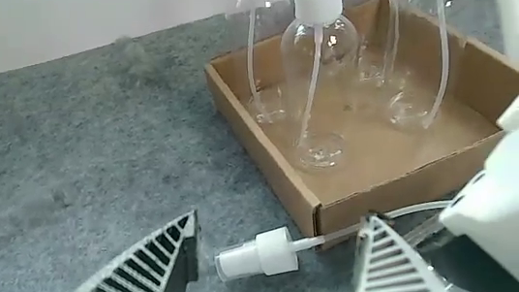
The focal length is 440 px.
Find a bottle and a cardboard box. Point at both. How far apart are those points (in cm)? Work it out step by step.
Bottle: pixel (320, 41), depth ≈ 22.1 cm
Cardboard box: pixel (410, 177), depth ≈ 21.8 cm
Gap across the image ≈ 8.1 cm
Depth gap = 22.1 − 21.8 = 0.3 cm
Straight-line distance = √(gap across the image² + depth gap²) = √(8.1² + 0.3²) = 8.1 cm
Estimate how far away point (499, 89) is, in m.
0.265
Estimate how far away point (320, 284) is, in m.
0.227
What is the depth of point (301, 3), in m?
0.210
